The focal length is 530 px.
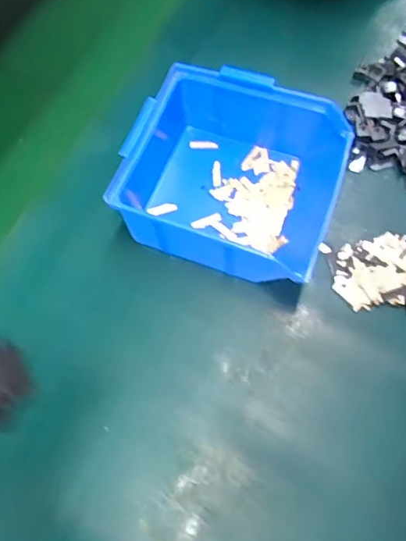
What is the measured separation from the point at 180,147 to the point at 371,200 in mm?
151

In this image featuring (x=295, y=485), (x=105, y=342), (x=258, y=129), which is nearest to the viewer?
(x=295, y=485)

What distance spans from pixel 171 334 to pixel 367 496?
0.496 ft

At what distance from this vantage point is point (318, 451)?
0.336 meters

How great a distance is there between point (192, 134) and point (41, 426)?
238 millimetres

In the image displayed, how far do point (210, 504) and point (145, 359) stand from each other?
0.308 ft

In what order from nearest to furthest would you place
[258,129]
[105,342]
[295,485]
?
[295,485]
[105,342]
[258,129]

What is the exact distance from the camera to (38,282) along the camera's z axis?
384 millimetres

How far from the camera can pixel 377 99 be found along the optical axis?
0.408m

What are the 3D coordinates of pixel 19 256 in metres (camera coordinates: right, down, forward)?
(-0.137, -0.011, 0.392)

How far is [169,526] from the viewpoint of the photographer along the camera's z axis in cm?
32.0

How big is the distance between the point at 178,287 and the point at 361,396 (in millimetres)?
138

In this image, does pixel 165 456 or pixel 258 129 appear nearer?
pixel 165 456

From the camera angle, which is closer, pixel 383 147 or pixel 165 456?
pixel 165 456

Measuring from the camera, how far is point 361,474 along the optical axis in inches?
13.07

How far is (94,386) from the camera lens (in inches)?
13.90

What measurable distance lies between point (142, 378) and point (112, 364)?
0.023 metres

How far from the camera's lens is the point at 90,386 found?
0.353 m

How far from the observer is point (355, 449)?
1.105 feet

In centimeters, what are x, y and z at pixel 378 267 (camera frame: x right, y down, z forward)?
(12.0, -0.3, 36.5)

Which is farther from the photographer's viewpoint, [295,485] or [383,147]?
[383,147]

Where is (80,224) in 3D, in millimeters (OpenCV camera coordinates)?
(-93, -35, 396)

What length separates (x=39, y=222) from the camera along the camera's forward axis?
39.8cm
